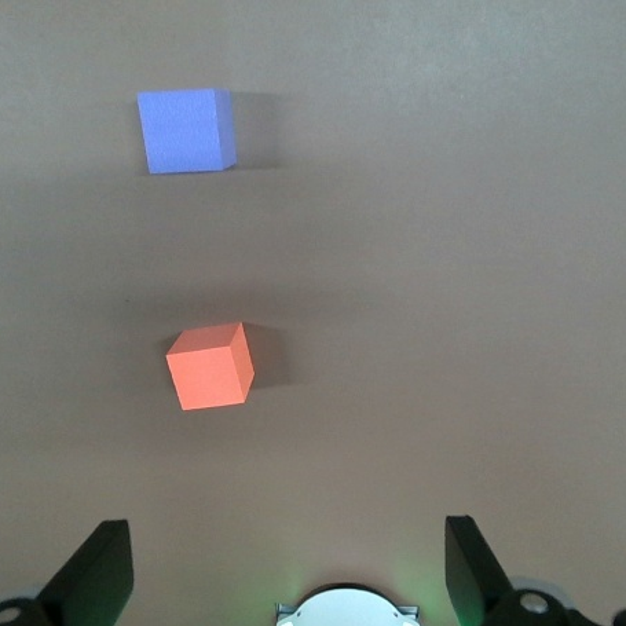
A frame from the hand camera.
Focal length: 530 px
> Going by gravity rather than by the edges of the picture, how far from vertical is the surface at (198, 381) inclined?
90 degrees
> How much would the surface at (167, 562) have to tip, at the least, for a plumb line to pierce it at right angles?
0 degrees
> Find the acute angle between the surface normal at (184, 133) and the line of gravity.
1 degree
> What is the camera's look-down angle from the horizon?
68 degrees
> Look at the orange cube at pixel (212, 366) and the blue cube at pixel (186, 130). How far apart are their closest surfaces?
6.0 in
